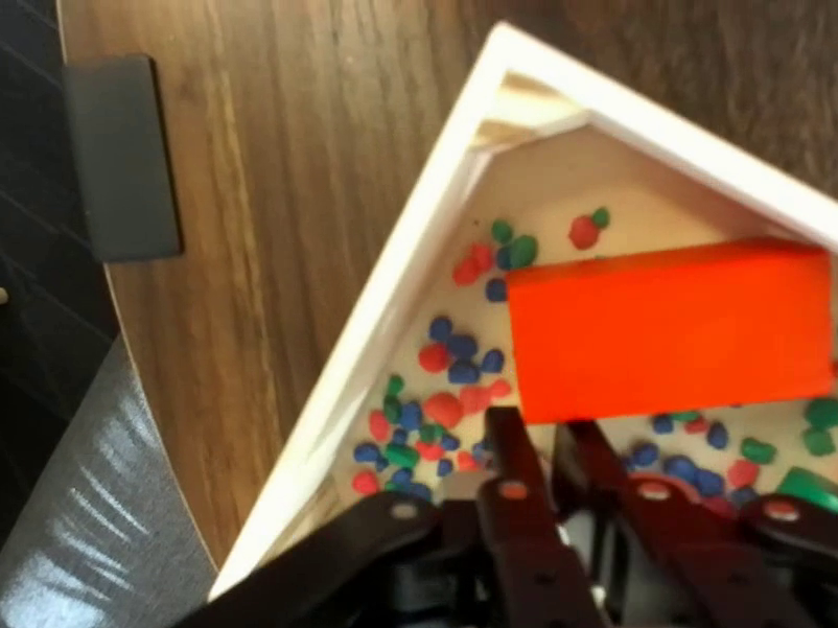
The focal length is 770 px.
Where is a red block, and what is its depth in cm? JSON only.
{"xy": [670, 333], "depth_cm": 15.0}
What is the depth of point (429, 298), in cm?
19.3
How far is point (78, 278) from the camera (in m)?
1.39
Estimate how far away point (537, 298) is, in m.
0.15
